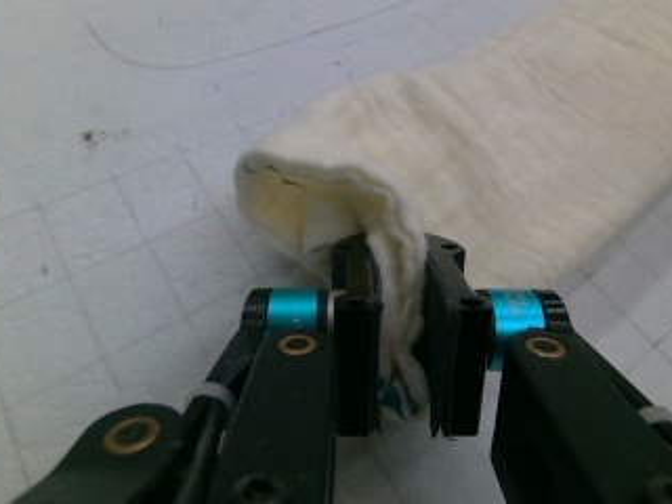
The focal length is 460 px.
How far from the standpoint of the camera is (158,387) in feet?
0.333

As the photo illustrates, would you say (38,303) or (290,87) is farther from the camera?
(290,87)

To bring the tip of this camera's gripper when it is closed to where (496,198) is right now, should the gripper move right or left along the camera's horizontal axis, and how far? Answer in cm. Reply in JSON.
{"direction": "right", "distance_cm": 2.4}

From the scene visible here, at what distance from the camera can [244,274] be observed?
115 mm

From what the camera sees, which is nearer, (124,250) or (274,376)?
(274,376)

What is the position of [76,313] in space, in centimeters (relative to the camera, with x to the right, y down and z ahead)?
(-6.1, 1.5, 10.8)

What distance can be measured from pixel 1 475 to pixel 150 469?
0.062 metres

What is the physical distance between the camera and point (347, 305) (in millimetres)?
76

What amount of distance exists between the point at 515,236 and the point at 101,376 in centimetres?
9.7

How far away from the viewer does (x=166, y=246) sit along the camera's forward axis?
12.0cm

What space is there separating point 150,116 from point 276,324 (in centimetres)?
9.5

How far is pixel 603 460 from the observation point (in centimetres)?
4.8

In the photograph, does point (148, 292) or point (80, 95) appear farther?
point (80, 95)

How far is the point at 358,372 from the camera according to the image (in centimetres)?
7.7

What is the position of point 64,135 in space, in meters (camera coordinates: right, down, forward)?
(-0.079, -0.034, 0.135)

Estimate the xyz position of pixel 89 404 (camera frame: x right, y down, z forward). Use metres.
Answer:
(-0.053, 0.033, 0.098)

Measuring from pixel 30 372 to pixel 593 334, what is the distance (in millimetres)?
137

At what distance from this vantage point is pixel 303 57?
16.5 centimetres

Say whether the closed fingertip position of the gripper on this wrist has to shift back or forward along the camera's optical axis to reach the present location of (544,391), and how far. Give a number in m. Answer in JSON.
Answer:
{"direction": "back", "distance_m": 0.054}

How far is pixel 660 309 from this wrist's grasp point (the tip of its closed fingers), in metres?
0.081

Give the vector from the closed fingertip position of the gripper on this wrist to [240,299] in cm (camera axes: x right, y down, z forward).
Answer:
(-3.7, 0.4, 0.1)

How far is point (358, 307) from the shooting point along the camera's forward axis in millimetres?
76

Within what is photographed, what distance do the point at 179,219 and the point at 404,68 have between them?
10.0 cm

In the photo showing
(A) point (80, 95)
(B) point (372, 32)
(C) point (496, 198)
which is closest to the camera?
(C) point (496, 198)

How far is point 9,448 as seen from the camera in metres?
0.093

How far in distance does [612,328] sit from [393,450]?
69 millimetres

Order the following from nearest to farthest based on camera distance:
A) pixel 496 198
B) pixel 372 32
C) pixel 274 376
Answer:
pixel 274 376, pixel 496 198, pixel 372 32
